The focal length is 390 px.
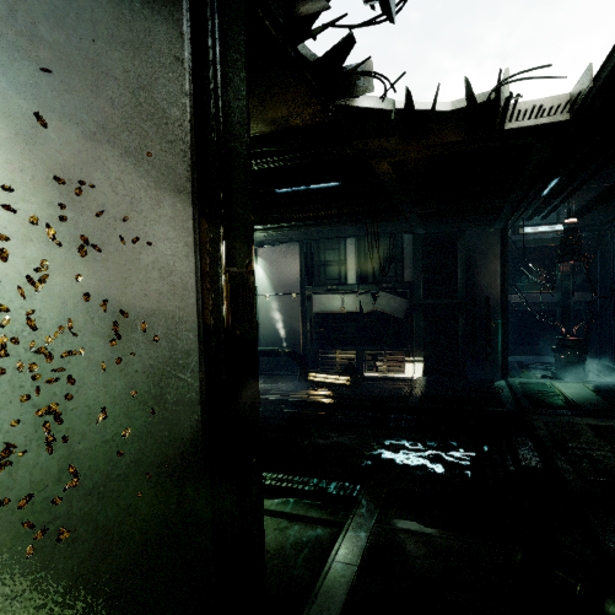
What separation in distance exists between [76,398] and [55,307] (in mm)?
265

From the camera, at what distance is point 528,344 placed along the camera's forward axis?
1393 centimetres

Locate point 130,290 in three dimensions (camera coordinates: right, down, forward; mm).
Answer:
(-587, -55, 1333)

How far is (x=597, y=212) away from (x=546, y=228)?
143 cm

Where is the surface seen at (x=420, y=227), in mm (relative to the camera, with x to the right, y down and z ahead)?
(3066, -2142, 10574)

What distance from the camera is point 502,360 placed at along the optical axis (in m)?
11.0

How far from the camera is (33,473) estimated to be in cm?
102

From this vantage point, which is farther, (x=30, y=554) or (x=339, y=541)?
(x=339, y=541)

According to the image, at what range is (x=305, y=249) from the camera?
1305 centimetres

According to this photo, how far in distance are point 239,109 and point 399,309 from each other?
10.5m

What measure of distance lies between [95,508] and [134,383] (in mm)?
382

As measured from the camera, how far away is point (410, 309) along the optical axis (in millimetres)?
11862

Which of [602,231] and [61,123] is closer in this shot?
[61,123]

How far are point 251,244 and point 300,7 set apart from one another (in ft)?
5.98

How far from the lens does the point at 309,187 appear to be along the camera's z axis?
8.46 m

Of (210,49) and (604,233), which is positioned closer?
(210,49)

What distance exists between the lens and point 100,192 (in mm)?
1233

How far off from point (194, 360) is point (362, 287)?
1101 centimetres

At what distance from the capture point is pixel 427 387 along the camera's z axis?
10178 mm

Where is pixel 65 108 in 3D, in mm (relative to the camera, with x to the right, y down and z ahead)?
(-673, -553, 1136)

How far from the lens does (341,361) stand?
501 inches

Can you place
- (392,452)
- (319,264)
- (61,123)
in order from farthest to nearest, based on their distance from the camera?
1. (319,264)
2. (392,452)
3. (61,123)

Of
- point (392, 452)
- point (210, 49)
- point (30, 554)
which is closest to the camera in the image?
point (30, 554)
